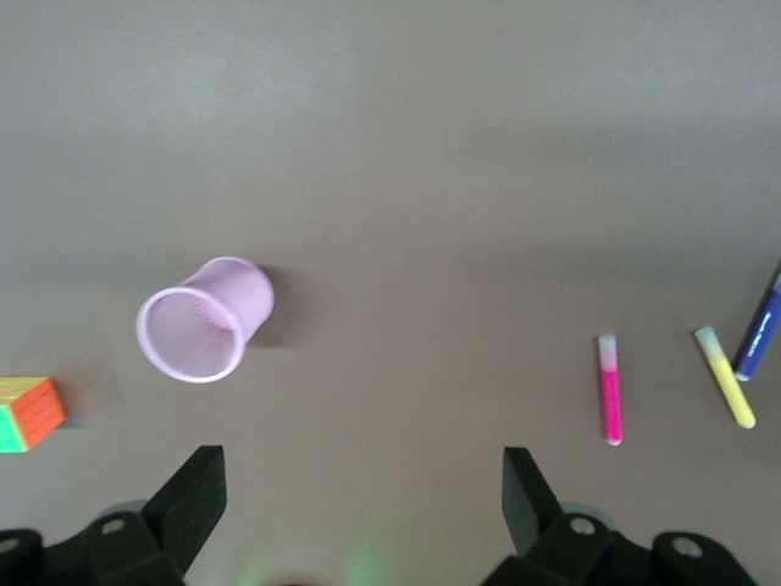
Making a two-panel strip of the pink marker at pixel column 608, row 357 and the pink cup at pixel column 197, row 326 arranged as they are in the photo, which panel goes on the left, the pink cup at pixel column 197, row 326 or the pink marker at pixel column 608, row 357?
The pink cup

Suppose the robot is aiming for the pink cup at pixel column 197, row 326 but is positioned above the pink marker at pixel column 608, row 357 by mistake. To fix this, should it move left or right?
Left

